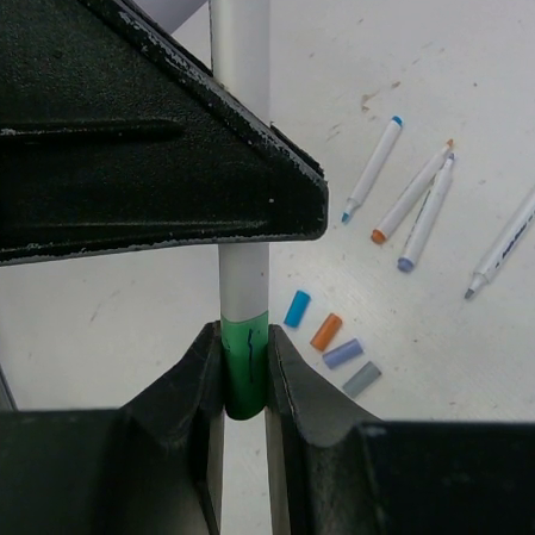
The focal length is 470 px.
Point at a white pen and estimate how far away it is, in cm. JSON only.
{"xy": [521, 219], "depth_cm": 35.1}
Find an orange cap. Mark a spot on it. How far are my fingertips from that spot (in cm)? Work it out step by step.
Where the fingertips would meet: at (244, 312), depth ≈ 14.9 cm
Orange cap: at (330, 325), depth ≈ 37.5 cm
Forward = object depth - fingertip depth = 37.5 - 14.9 = 22.6 cm
Right of the fingertips ≈ 6.7 cm
Down from the fingertips ≈ 3.8 cm
Total distance = √(forward² + right² + down²) = √(22.6² + 6.7² + 3.8²) = 23.9 cm
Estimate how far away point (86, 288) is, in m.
0.494
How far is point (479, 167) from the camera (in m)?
0.389
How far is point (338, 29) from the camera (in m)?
0.509
